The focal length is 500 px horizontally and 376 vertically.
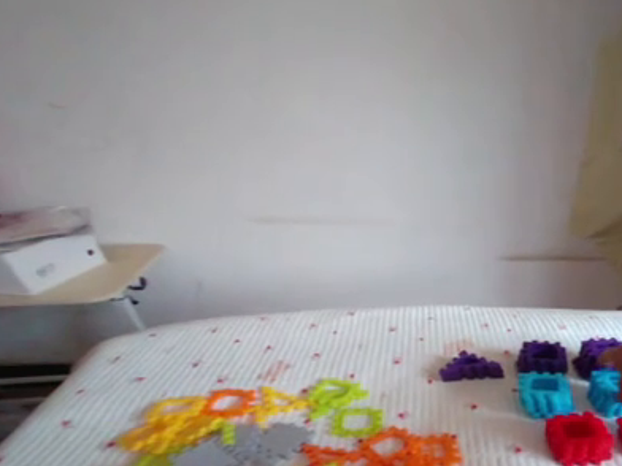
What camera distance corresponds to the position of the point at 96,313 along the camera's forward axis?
1.474 meters

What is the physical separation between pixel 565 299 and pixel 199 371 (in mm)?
1063

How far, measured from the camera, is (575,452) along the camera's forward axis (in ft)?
1.181

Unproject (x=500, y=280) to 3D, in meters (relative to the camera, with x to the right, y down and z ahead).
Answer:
(0.480, 0.145, 1.238)

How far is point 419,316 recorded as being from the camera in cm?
72.9

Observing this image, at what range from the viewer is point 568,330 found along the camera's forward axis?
24.54 inches

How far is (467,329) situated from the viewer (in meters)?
0.668

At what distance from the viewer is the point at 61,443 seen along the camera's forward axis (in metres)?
0.532

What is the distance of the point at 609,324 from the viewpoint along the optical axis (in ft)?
2.028

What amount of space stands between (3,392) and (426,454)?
1.781m

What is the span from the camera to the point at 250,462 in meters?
0.444

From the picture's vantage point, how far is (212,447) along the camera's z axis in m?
0.457

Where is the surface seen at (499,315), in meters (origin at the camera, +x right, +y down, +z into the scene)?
(0.274, 0.154, 0.702)

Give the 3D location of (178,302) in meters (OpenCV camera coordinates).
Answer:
(-0.325, 0.244, 1.409)
